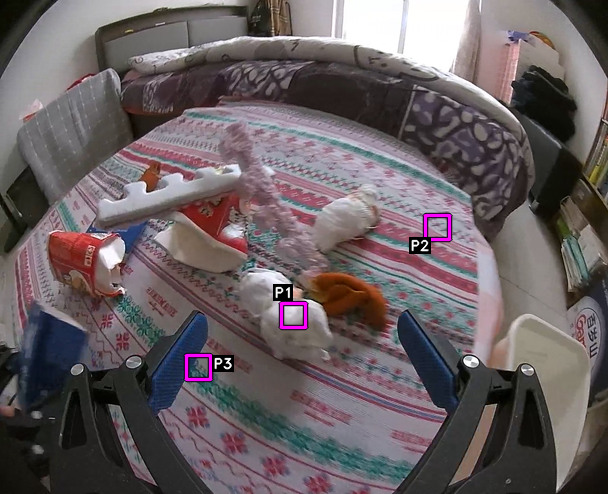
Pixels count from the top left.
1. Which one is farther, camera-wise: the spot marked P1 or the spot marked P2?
spot marked P2
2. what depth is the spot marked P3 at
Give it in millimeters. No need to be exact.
131
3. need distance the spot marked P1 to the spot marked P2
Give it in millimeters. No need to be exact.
189
